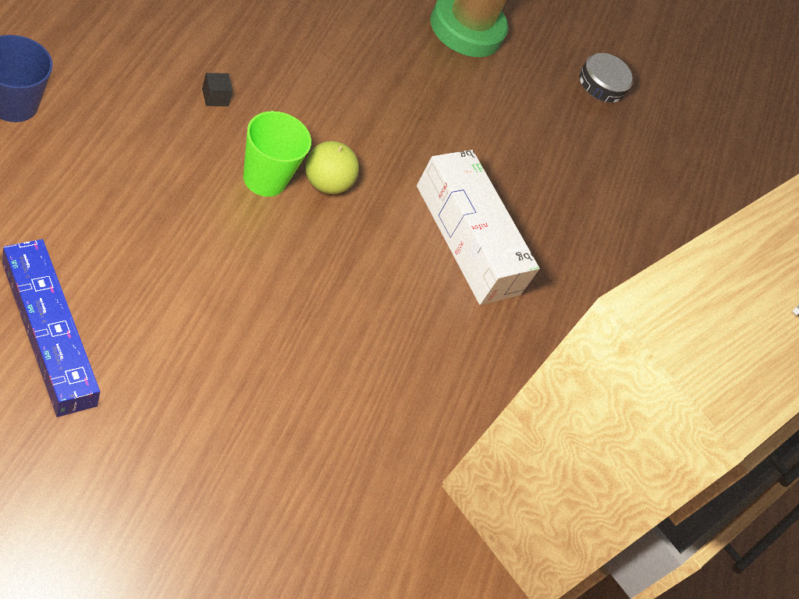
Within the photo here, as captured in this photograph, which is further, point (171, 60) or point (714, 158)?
point (714, 158)

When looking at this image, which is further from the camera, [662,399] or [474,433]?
[474,433]

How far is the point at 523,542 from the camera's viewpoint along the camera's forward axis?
4.048 ft

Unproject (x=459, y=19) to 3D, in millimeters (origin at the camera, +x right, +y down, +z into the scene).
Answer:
(94, -443, 1735)

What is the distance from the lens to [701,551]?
1053 millimetres

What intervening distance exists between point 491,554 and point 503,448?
17.0 cm

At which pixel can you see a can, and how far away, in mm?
(605, 77), 1777 mm

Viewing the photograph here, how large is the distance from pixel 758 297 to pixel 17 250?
81.5 cm

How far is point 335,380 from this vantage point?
4.427 feet

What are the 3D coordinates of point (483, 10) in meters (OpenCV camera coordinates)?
(0.130, -0.449, 1.704)

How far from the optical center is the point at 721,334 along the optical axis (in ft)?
3.325

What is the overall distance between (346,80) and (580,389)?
758 mm

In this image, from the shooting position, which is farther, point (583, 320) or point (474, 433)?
point (474, 433)

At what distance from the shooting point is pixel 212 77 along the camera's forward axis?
4.961ft

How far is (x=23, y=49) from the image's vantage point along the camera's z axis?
139.6cm

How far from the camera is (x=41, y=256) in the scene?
4.169 feet

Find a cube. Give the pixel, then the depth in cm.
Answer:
(217, 89), 150.3 cm

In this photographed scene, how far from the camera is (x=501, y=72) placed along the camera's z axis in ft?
5.762

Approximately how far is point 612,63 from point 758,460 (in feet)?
3.270
